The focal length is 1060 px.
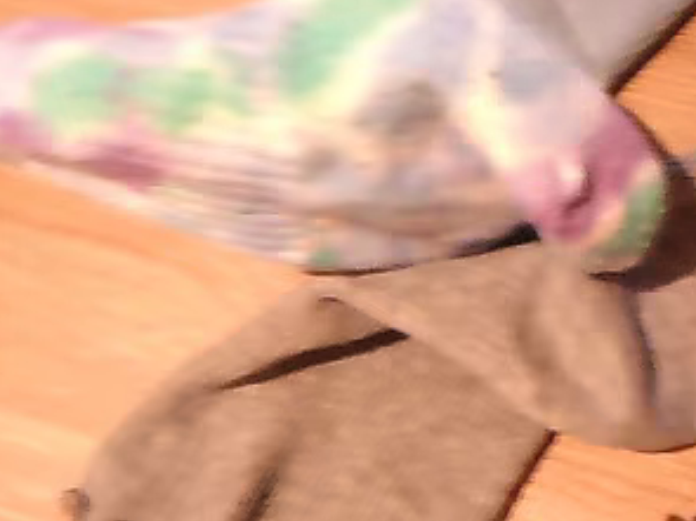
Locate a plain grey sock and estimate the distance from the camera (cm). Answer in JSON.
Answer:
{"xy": [619, 359], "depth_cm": 20.6}

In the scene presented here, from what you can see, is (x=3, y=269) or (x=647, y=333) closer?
(x=647, y=333)

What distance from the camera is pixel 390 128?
0.184m

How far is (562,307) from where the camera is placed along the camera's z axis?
0.211 meters

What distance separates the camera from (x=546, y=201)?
17.8cm

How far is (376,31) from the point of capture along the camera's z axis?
18.1 centimetres

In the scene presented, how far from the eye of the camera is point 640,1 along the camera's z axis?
0.243 meters

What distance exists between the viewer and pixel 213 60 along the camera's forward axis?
0.625 feet

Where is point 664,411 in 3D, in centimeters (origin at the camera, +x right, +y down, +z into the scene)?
(6.4, 3.0, 20.9)

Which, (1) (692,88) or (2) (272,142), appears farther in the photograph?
(1) (692,88)

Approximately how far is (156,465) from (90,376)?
0.105 ft

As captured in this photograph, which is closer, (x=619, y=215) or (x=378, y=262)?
(x=619, y=215)

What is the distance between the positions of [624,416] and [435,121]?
0.229 ft

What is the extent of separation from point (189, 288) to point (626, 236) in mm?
111

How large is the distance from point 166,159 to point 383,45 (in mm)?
45

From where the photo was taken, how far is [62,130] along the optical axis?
196 mm

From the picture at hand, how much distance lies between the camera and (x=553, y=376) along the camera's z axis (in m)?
0.207

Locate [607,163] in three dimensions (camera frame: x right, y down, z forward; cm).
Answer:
(4.4, -1.7, 18.0)
